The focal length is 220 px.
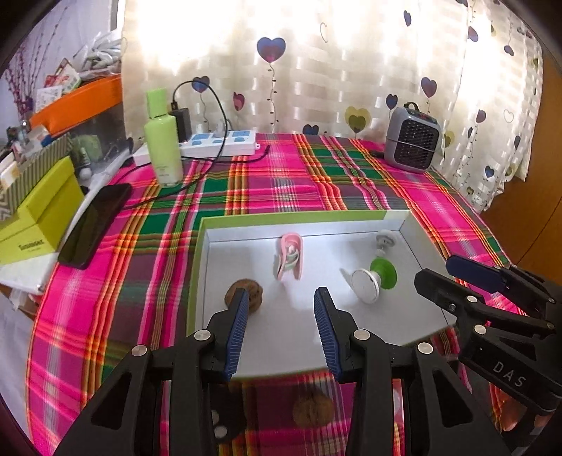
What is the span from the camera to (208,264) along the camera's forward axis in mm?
205

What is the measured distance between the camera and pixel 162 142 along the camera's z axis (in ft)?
0.81

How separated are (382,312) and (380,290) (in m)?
0.02

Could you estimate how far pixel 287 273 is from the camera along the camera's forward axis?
0.20m

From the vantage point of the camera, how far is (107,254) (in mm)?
200

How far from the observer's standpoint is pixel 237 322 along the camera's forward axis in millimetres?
90

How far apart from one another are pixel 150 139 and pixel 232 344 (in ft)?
0.94

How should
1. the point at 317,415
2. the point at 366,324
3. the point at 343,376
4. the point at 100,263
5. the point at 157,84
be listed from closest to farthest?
1. the point at 343,376
2. the point at 317,415
3. the point at 366,324
4. the point at 100,263
5. the point at 157,84

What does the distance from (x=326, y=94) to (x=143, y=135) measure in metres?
0.47

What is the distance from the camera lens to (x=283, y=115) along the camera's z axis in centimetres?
45.8

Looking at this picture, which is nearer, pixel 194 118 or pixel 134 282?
pixel 134 282

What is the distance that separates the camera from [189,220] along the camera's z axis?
244 millimetres

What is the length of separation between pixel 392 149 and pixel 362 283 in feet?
1.05

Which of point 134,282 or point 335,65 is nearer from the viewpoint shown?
point 134,282

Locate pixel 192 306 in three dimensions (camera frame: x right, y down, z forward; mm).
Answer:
(-64, 50, 143)

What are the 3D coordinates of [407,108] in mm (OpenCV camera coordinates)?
(244, -249, 308)

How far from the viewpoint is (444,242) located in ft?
0.81
